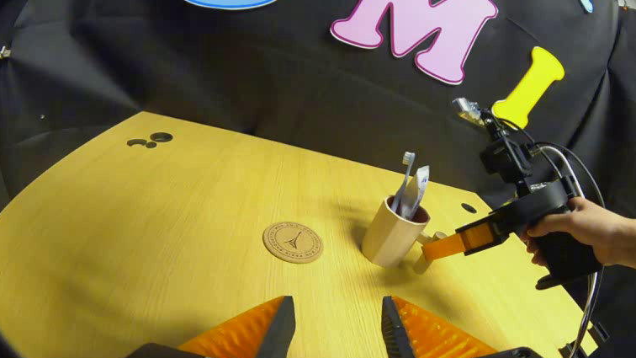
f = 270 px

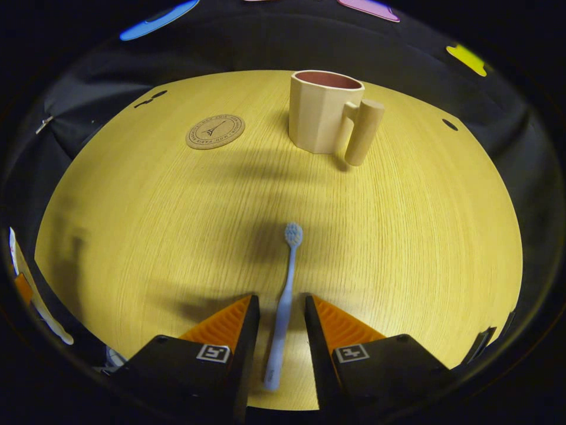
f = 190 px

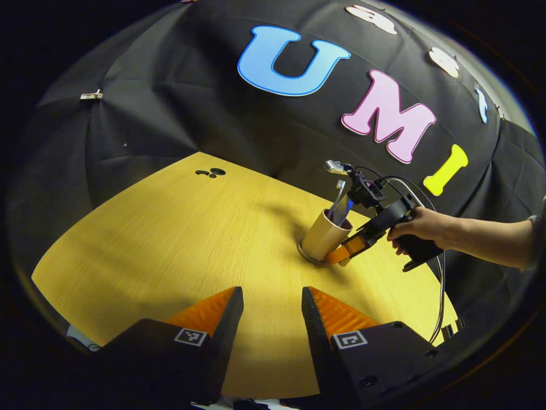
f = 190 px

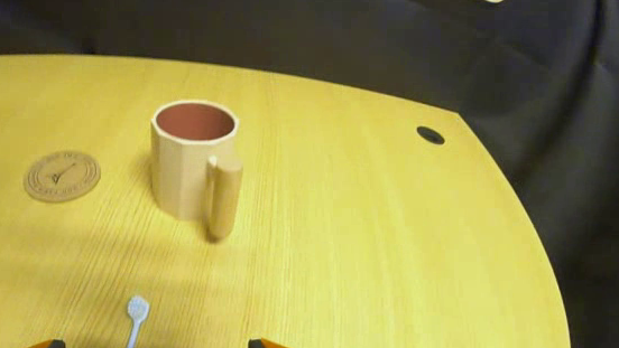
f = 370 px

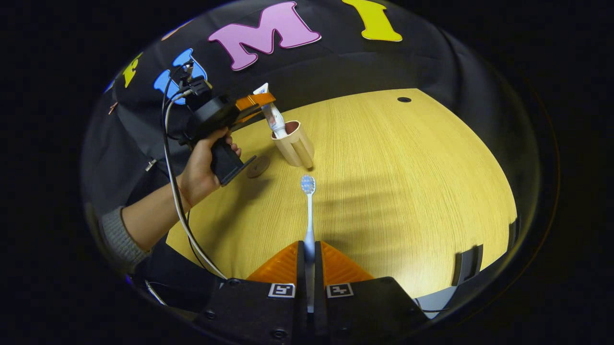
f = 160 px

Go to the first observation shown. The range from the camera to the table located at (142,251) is 282 millimetres.
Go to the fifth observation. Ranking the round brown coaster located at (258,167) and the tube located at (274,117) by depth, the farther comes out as the round brown coaster.
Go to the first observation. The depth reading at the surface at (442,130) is 667 millimetres.
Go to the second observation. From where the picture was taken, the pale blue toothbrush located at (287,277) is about 148 millimetres away.
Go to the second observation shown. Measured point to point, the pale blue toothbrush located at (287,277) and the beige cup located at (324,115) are 175 millimetres apart.
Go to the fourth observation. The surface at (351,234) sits 366 millimetres from the camera.
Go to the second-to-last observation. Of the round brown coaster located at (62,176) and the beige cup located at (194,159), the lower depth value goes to the beige cup.
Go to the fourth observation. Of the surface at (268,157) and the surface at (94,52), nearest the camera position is the surface at (268,157).
